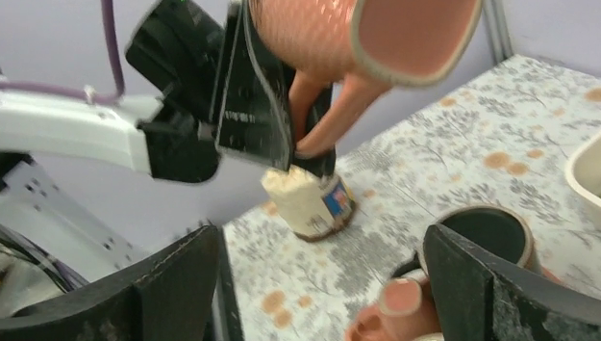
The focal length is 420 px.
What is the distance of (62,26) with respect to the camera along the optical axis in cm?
68.3

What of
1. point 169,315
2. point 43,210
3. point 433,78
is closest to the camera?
point 169,315

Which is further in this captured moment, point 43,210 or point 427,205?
point 427,205

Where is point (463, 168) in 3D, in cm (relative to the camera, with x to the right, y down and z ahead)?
(26.1, -0.4, 65.0)

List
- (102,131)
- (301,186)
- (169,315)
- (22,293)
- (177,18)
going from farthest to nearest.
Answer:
(22,293) > (301,186) > (102,131) > (177,18) > (169,315)

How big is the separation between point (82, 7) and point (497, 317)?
763 mm

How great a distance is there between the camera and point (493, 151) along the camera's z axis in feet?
2.126

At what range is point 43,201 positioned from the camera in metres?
0.466

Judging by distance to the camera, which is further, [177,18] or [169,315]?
[177,18]

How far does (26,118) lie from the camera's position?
0.380 m

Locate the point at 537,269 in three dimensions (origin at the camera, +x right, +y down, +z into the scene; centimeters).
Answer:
(20.9, 8.7, 35.2)

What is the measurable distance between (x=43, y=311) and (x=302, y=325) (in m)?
0.518

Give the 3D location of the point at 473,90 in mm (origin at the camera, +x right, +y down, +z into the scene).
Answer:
(347, -160, 817)

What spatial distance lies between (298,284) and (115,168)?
1.399 feet

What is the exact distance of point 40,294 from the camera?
0.924 metres

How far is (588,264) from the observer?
0.437 meters

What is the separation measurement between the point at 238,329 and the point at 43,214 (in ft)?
0.983

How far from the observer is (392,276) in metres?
0.429

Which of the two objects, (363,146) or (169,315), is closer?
(169,315)

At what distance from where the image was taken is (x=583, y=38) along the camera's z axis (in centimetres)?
66.9

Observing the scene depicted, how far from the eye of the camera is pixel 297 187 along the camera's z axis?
2.029 feet

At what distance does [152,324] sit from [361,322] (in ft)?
1.369

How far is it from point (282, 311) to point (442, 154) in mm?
371
